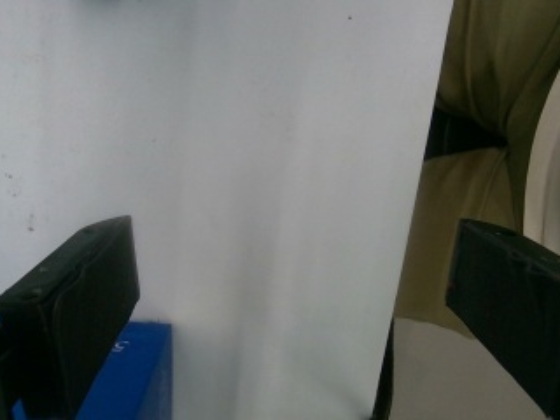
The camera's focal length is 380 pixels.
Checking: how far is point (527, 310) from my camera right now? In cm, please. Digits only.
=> 7.3
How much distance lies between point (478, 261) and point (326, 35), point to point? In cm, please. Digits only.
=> 15.8
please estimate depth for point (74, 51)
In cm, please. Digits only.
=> 19.3
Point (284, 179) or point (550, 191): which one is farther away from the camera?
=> point (550, 191)
